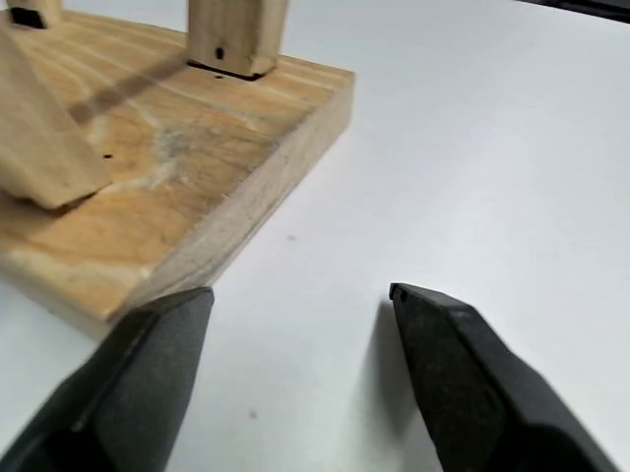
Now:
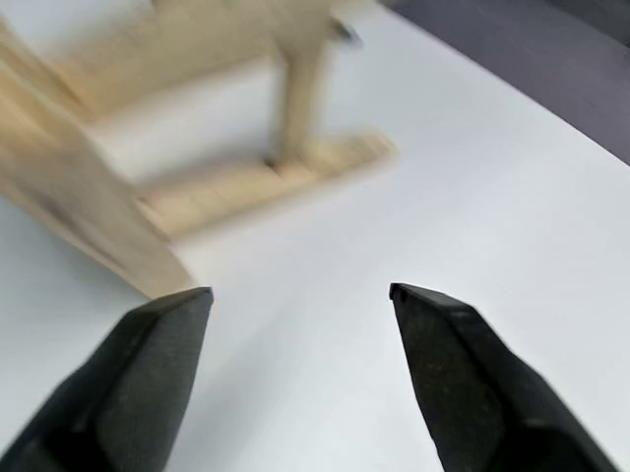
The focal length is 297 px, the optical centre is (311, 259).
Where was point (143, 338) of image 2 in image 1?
on the gripper
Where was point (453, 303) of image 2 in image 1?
on the gripper
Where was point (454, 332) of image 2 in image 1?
on the gripper
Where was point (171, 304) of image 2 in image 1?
on the gripper
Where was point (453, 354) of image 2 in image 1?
on the gripper
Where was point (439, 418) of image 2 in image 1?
on the gripper
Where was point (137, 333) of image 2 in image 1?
on the gripper
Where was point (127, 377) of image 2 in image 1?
on the gripper
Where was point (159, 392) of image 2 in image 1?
on the gripper
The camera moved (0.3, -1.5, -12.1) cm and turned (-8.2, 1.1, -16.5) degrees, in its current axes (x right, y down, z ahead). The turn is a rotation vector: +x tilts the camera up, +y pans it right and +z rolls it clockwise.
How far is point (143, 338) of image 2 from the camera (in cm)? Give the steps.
Same point in image 1: it moves with the camera, so can't triangulate
Estimated depth ≈ 6.3 cm
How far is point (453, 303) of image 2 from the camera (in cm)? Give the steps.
Same point in image 1: it moves with the camera, so can't triangulate
Estimated depth ≈ 7.5 cm
